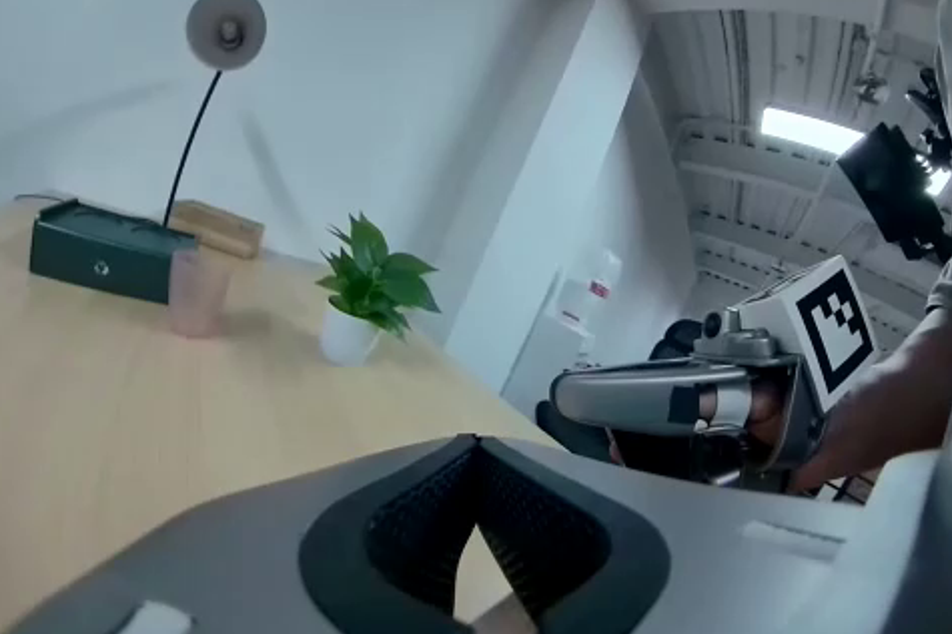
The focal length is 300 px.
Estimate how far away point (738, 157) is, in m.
2.150
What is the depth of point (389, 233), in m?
1.081
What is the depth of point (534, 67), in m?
1.122
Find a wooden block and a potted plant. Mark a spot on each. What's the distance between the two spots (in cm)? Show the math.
Wooden block: at (219, 229), depth ≈ 60.4 cm
Potted plant: at (371, 283), depth ≈ 38.5 cm
Difference in the image plane ≈ 50.4 cm
Depth difference = 60.4 − 38.5 = 21.9 cm
Distance = √(difference in the image plane² + depth difference²) = √(50.4² + 21.9²) = 55.0 cm
